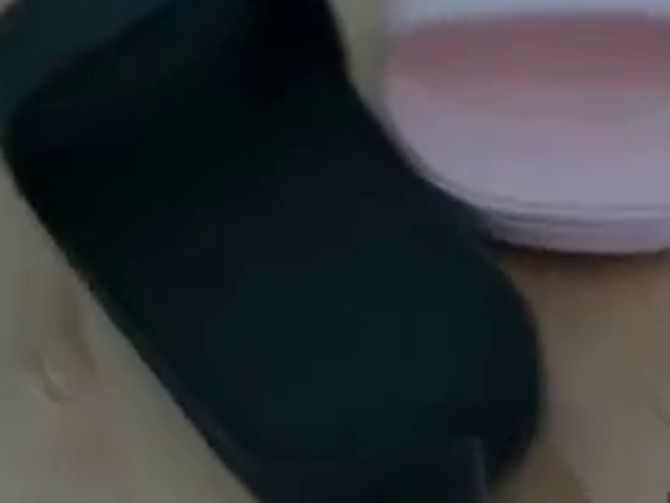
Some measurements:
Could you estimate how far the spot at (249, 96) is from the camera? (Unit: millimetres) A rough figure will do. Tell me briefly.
265 millimeters from the camera.
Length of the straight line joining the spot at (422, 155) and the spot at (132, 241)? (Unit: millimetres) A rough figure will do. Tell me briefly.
81 millimeters
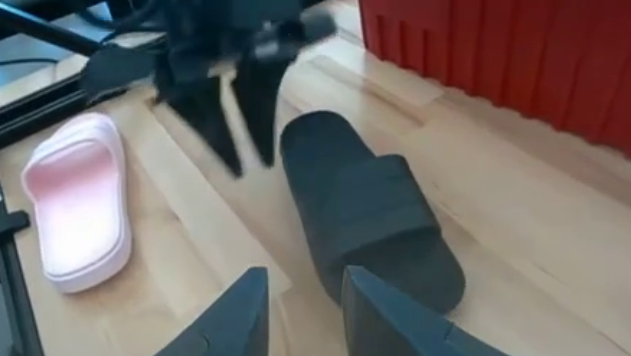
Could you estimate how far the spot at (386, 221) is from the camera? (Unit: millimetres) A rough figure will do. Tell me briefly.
352 millimeters from the camera.
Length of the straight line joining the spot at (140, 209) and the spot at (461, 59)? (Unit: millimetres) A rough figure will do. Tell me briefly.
368 millimeters
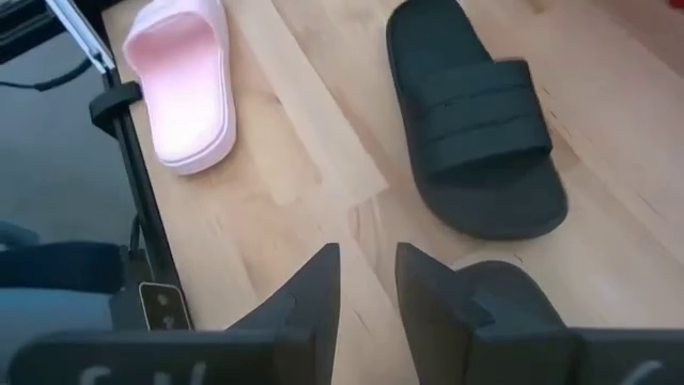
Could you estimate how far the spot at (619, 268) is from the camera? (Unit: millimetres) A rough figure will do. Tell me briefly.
238 millimeters from the camera.
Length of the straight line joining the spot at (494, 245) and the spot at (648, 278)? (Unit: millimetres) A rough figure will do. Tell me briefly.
100 millimeters
